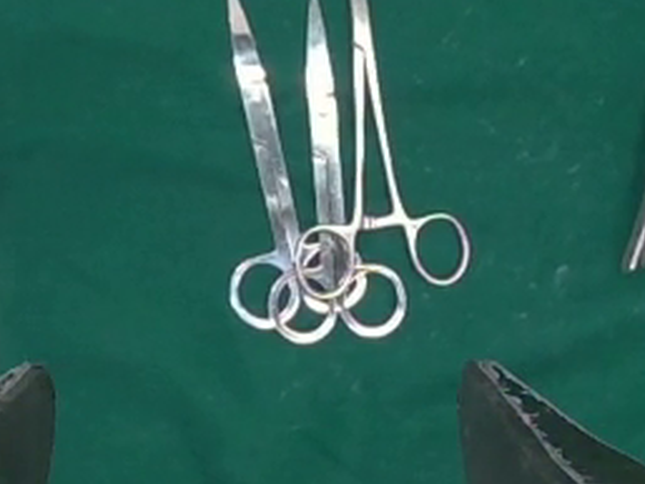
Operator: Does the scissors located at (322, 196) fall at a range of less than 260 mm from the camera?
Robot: no
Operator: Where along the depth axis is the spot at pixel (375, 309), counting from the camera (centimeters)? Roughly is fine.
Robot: 39
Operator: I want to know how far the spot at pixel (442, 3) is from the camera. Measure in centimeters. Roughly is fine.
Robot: 39
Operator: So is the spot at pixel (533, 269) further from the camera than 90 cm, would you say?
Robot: no
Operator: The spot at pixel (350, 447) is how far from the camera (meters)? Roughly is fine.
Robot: 0.39
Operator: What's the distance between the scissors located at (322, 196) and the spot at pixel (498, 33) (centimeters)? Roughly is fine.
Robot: 10
